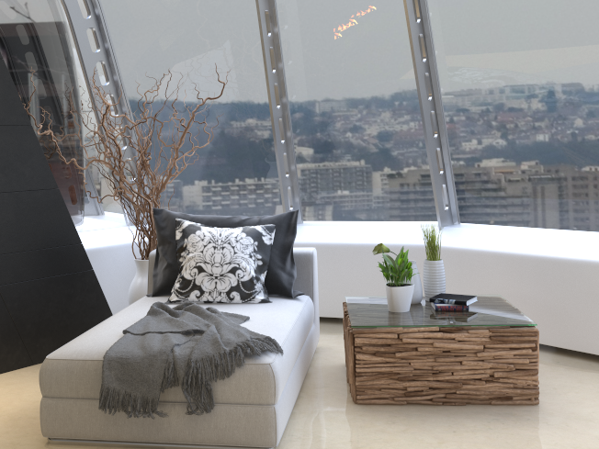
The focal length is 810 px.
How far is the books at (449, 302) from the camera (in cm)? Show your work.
Edge pixels: (428, 299), (477, 301)
True size ≈ 28.1 cm
Size in the image = √((477 − 428)² + (301 − 299)²) = 49 px
Depth = focal length × true size / size in the image = 810 × 28.1 / 49 = 464.5 cm
